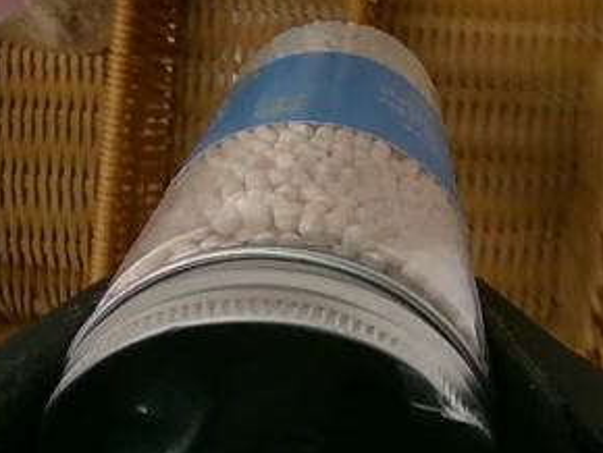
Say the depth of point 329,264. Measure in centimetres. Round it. 9 cm.
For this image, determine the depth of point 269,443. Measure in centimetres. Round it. 9 cm.
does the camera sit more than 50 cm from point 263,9 No.
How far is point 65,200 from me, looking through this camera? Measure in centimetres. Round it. 37 cm.
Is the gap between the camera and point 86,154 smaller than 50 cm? Yes.
